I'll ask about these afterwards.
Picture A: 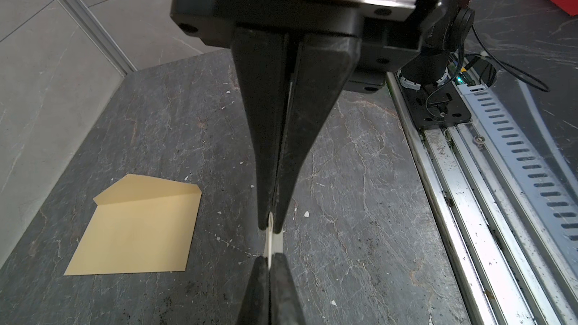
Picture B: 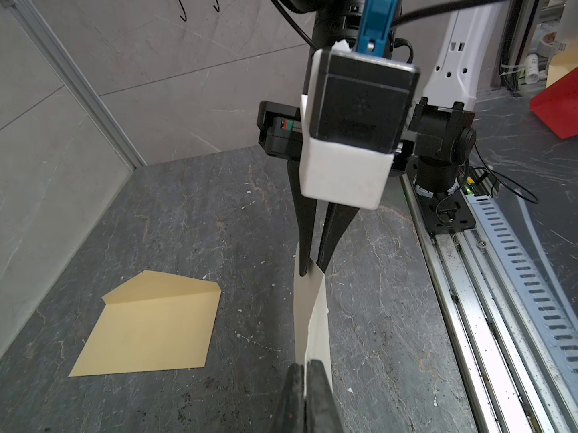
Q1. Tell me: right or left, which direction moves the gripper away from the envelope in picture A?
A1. Right.

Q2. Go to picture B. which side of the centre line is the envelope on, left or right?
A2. Left.

